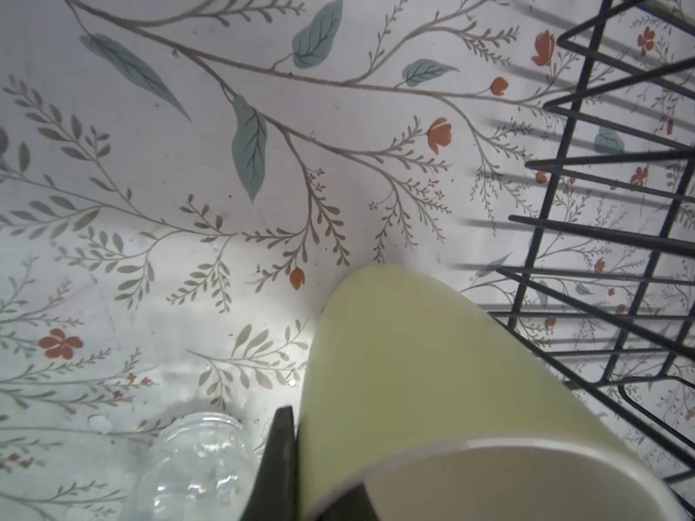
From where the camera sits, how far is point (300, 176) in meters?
0.134

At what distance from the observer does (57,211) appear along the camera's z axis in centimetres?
10.3

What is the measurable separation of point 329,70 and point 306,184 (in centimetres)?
4.7

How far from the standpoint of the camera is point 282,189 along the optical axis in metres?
0.132

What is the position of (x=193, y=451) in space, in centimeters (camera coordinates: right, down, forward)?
(-8.1, 9.4, 14.5)

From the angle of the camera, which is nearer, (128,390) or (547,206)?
(128,390)

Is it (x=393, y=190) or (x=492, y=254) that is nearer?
(x=393, y=190)

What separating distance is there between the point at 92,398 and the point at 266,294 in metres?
0.092

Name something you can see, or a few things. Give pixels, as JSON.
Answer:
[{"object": "lime-green mug", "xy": [405, 361]}]

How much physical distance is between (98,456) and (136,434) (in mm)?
20

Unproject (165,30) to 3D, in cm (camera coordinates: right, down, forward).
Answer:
(-6.9, -8.2, 10.3)

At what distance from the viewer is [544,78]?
0.545 ft

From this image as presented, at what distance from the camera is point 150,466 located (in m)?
0.138

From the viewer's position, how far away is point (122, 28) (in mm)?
97

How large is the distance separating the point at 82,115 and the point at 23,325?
0.280 feet

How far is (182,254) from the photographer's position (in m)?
0.123

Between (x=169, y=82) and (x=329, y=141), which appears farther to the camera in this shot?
(x=329, y=141)

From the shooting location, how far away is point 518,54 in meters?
0.157
